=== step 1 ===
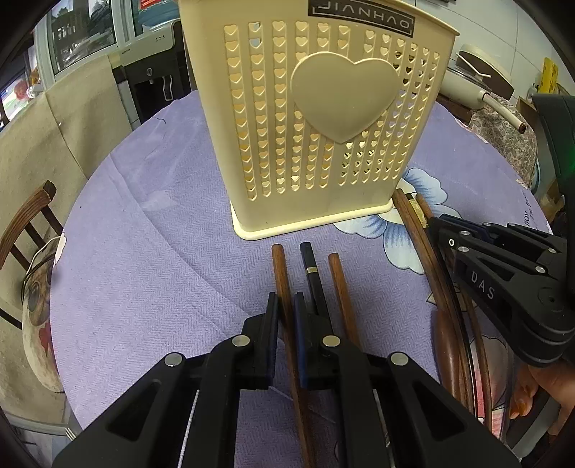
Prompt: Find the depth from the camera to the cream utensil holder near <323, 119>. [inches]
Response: Approximately 3.7 inches

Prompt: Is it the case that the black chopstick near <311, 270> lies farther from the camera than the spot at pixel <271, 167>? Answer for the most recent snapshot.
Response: Yes

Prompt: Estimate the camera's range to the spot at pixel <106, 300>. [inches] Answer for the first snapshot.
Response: Approximately 5.0 inches

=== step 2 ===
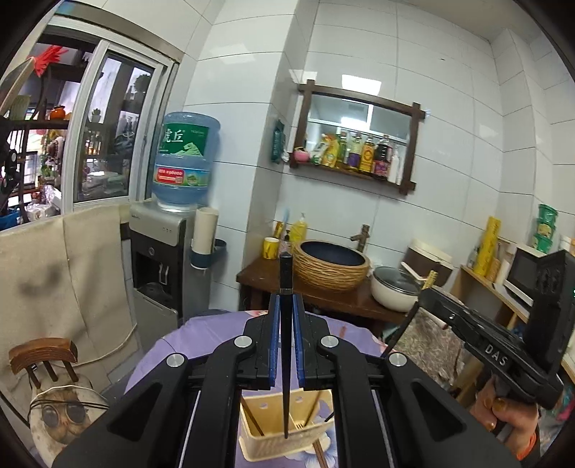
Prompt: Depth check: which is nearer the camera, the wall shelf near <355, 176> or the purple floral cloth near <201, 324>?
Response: The purple floral cloth

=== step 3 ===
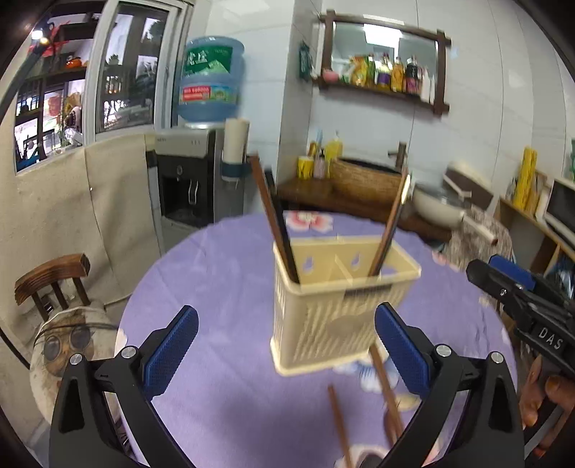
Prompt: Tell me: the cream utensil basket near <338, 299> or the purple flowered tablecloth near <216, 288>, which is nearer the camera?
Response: The cream utensil basket

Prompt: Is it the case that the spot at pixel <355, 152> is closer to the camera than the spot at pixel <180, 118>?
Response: No

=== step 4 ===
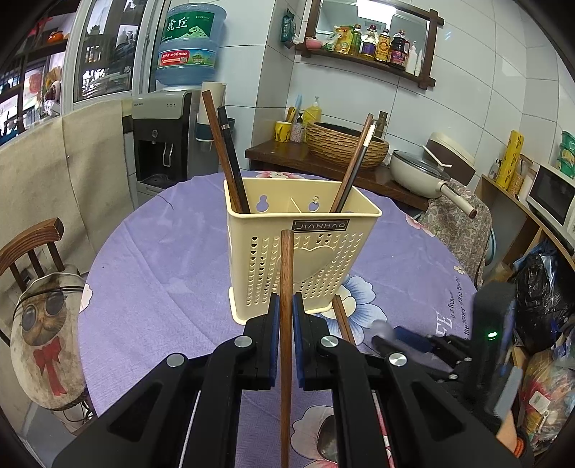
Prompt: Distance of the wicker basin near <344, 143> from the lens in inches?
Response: Approximately 30.4 inches

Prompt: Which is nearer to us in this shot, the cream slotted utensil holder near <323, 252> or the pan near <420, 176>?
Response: The cream slotted utensil holder

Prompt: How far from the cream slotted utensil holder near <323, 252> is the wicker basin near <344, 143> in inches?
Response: Approximately 28.0 inches

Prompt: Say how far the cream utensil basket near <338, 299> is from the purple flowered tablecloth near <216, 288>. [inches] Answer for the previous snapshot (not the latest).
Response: Approximately 9.8 inches

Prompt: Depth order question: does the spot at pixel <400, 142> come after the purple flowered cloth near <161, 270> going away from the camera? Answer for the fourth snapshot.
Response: Yes

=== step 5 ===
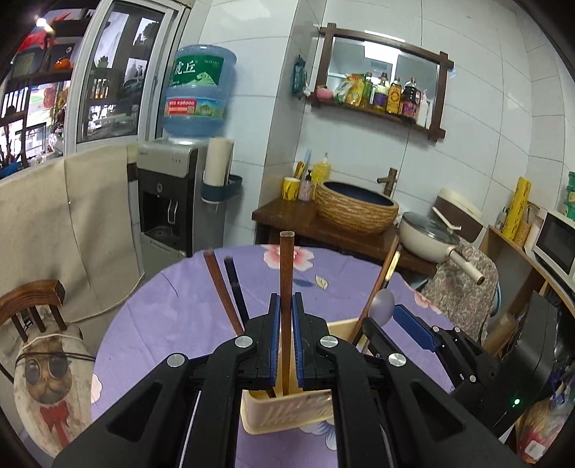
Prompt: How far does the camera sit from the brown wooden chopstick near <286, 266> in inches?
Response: Approximately 4.4 inches

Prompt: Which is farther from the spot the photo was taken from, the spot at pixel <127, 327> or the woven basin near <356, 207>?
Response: The woven basin near <356, 207>

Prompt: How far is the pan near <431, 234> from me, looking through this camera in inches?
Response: Approximately 27.5 inches

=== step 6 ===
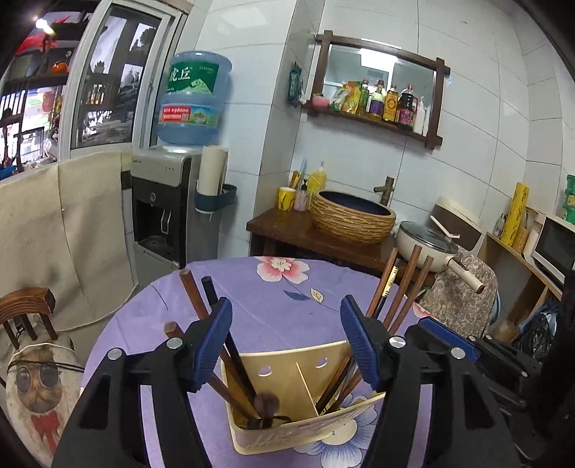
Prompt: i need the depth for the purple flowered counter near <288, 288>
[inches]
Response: Approximately 20.5 inches

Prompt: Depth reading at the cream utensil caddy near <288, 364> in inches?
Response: Approximately 7.4 inches

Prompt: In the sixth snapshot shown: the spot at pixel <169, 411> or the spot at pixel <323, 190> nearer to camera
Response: The spot at pixel <169, 411>

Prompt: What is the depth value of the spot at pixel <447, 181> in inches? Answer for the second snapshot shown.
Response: Approximately 41.7 inches

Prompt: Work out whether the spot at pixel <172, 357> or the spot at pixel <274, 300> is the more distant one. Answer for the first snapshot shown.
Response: The spot at pixel <274, 300>

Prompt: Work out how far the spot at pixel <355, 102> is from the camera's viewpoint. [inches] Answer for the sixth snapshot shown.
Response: Approximately 35.7 inches

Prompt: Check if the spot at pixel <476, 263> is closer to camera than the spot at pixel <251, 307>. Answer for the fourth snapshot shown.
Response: No

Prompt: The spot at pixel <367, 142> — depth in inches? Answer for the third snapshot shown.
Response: Approximately 43.1 inches

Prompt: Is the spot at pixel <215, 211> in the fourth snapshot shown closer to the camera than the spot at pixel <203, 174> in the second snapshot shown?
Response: Yes

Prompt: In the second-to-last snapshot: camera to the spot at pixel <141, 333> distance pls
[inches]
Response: Approximately 11.6 inches

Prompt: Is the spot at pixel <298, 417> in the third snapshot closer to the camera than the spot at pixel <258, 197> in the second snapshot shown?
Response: Yes

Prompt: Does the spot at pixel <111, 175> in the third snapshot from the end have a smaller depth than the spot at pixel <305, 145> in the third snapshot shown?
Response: Yes

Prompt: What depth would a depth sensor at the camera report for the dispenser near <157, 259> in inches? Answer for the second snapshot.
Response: Approximately 32.0 inches

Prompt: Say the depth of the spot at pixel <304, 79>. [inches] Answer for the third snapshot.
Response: Approximately 33.2 inches

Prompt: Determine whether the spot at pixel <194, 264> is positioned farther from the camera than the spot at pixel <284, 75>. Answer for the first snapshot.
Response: Yes

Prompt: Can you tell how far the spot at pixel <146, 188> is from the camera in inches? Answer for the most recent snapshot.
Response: Approximately 28.1 inches

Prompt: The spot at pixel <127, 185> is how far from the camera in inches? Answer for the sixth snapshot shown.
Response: Approximately 29.3 inches

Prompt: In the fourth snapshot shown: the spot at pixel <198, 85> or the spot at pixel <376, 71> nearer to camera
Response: The spot at pixel <198, 85>

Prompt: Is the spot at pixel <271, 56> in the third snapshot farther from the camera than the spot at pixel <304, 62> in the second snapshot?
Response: No

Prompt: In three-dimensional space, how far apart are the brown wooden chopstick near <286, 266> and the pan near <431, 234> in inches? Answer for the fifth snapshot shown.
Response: Approximately 31.5 inches

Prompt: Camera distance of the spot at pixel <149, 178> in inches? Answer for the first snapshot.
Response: Approximately 8.1 inches

